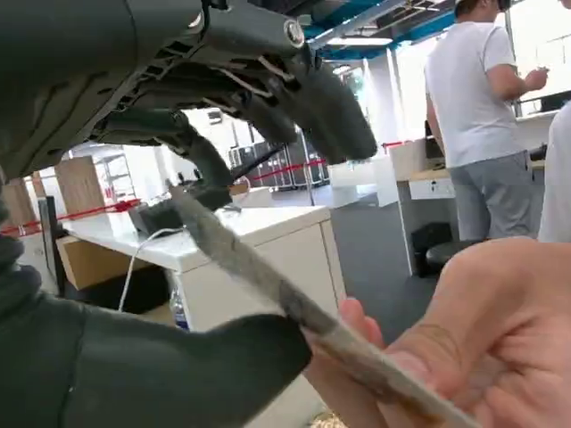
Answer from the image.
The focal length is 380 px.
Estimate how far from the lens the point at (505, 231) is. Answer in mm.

1658

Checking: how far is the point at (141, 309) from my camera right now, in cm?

89.9

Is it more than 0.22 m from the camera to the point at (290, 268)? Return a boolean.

true

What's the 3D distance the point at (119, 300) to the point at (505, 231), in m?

1.555

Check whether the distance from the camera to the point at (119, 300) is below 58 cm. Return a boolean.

false

